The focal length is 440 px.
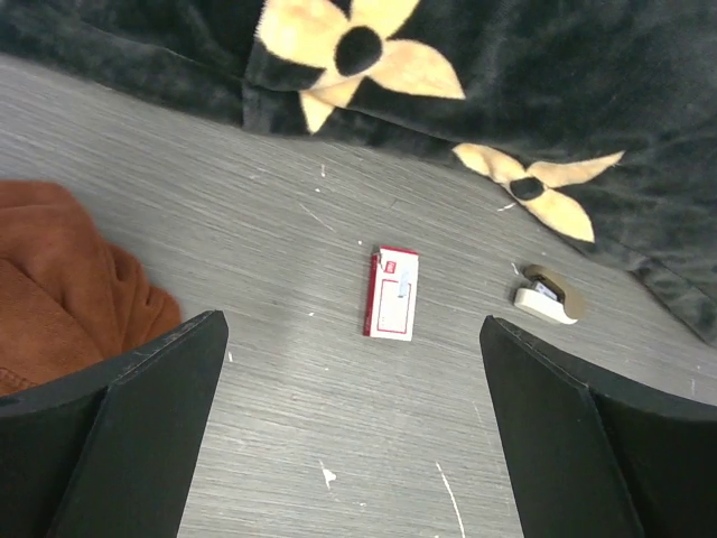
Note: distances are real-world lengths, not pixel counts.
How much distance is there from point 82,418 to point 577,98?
1.088 feet

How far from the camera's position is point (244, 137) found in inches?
13.58

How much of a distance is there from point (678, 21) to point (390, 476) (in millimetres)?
373

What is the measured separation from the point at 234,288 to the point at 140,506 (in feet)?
0.814

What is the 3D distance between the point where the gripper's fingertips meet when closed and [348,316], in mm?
213

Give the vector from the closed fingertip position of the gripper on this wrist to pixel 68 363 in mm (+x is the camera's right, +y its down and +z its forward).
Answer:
(-152, 33, 82)

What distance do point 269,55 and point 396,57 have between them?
0.276 feet

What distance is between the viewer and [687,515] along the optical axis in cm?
6.1

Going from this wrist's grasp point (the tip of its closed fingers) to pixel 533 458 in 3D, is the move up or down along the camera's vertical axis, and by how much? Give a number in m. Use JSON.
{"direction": "down", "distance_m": 0.028}

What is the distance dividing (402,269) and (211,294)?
15.2 centimetres

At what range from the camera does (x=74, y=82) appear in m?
0.307

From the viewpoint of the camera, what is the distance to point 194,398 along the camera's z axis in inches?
4.74

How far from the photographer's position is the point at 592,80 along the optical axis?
28.8cm

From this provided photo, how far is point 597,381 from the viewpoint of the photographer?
8.7cm

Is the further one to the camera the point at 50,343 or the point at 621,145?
the point at 621,145

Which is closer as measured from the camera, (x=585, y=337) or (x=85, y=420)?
(x=85, y=420)

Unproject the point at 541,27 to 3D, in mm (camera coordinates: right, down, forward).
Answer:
(113, -151, 269)

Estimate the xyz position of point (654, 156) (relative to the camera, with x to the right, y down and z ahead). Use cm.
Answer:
(21.9, -8.4, 32.1)

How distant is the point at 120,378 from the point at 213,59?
11.47 inches

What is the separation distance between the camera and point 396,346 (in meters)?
0.373

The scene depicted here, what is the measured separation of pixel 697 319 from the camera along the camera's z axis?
47.6 centimetres

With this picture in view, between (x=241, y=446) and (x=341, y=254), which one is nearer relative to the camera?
(x=241, y=446)

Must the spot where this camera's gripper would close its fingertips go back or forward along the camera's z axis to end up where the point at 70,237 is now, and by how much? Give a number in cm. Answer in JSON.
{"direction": "forward", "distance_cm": 9.8}

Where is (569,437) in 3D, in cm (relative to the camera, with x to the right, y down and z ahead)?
(4.2, 3.4, 8.7)

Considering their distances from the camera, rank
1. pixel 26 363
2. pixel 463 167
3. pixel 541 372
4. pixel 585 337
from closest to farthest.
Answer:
1. pixel 541 372
2. pixel 26 363
3. pixel 463 167
4. pixel 585 337

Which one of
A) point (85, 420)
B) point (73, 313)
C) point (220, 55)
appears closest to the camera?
point (85, 420)

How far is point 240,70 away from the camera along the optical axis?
0.317 meters
